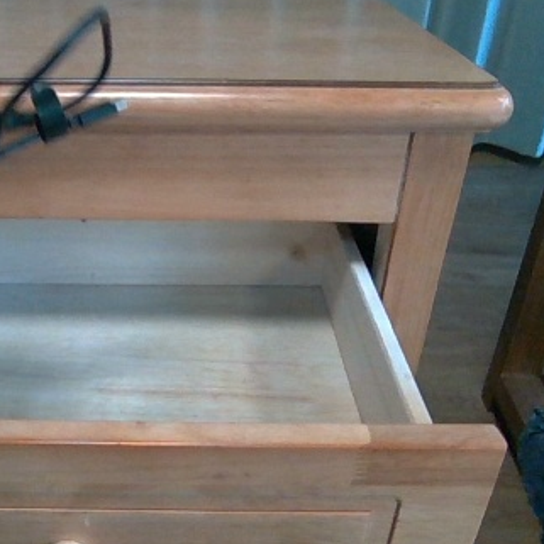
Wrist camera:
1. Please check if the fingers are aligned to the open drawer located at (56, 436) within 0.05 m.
no
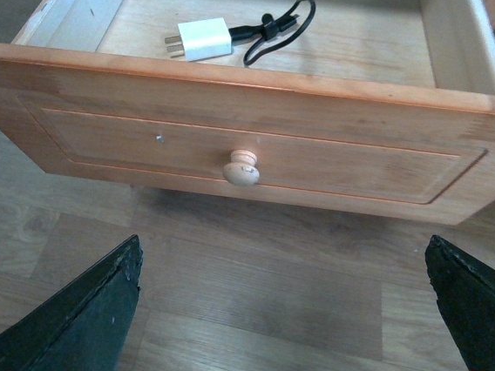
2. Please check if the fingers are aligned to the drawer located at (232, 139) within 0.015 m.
no
